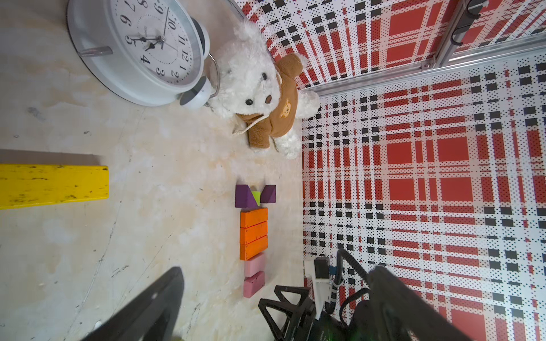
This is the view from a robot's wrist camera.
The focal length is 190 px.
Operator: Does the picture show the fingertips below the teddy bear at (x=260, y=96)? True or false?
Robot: True.
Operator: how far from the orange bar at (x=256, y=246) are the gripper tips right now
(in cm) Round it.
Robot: The fingertips are 33 cm from the orange bar at (x=256, y=246).
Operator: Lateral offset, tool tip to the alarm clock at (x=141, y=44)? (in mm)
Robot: 129 mm left or so.
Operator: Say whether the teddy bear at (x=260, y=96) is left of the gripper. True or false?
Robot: True
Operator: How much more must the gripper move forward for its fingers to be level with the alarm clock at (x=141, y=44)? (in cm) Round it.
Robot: I'd say 15 cm.
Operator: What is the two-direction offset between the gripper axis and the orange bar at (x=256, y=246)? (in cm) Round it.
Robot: Aligning the claw with the orange bar at (x=256, y=246) in the gripper frame takes 4 cm left and 23 cm down.
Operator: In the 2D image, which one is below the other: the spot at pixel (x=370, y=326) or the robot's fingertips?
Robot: The spot at pixel (x=370, y=326) appears below the robot's fingertips in the 2D image.
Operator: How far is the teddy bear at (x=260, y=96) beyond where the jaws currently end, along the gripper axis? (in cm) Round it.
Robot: I'd say 26 cm.
